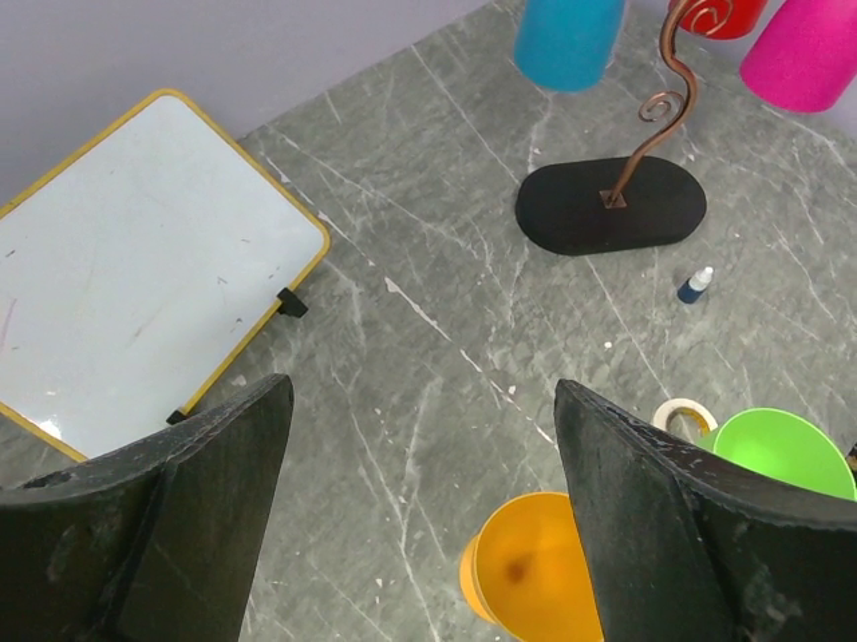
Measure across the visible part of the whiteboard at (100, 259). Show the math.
True span ~ 21.0 cm
Edge pixels: (28, 191), (219, 370)
Apparent span = sqrt((219 - 28)**2 + (370 - 191)**2) = 262 px
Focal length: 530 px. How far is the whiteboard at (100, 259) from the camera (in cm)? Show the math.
Distance from the camera = focal length * true span / apparent span = 530 * 21.0 / 262 = 42.5 cm
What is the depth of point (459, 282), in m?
0.555
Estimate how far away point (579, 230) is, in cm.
57.2
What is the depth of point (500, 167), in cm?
63.2
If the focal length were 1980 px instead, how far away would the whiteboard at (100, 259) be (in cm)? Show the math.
Distance from the camera = focal length * true span / apparent span = 1980 * 21.0 / 262 = 158.7 cm
